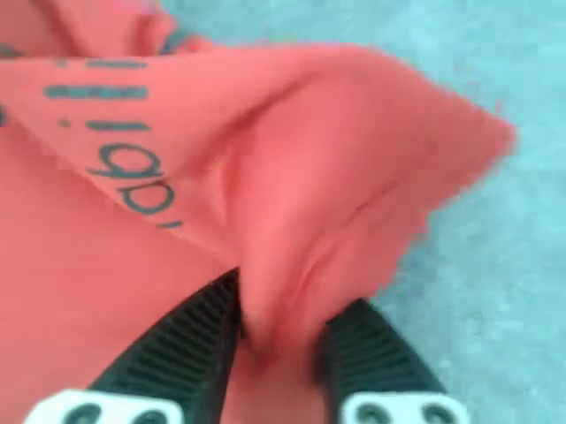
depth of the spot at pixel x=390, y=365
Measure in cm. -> 8.9 cm
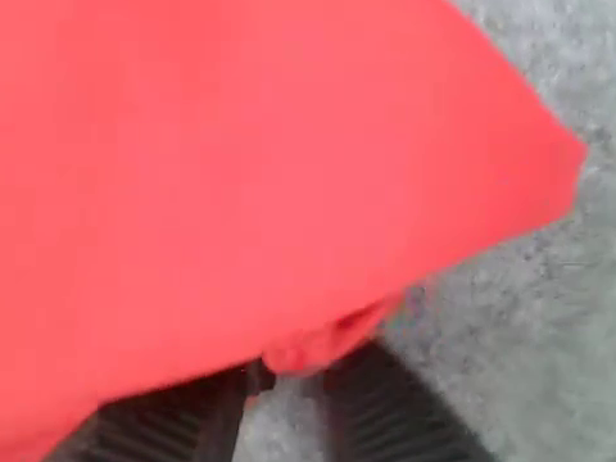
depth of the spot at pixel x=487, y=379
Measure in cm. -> 15.3 cm
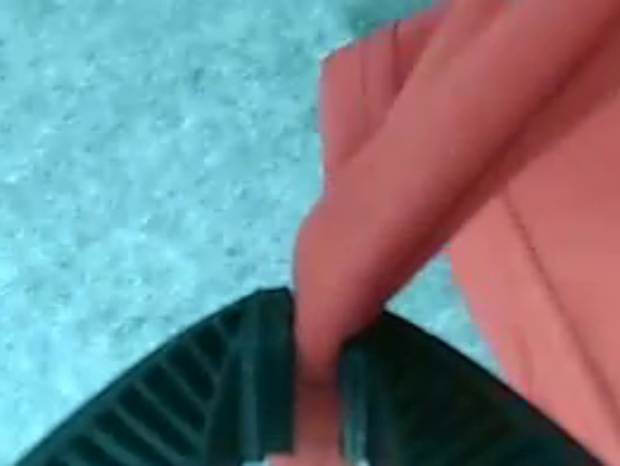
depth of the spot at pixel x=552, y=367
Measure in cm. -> 21.1 cm
